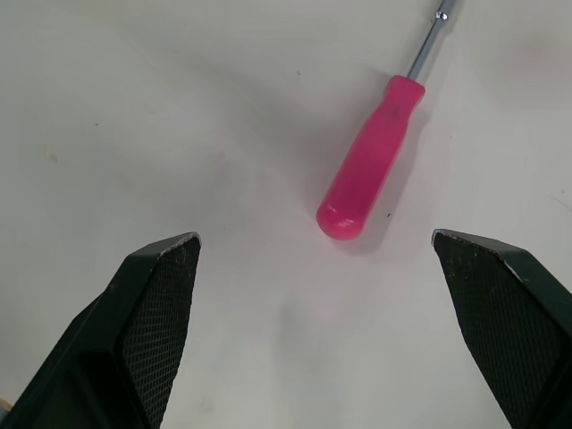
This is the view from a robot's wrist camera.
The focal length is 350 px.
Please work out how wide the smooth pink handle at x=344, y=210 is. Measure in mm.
19 mm
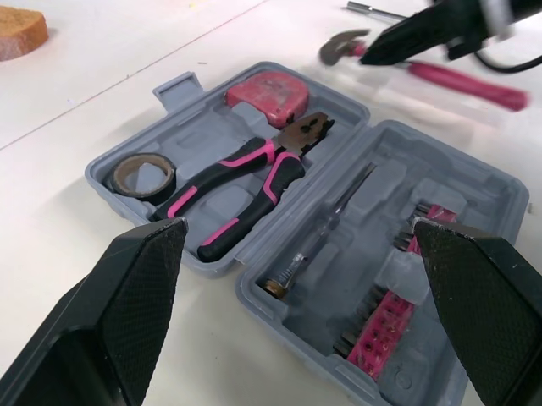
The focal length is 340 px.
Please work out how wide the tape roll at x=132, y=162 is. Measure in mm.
45 mm
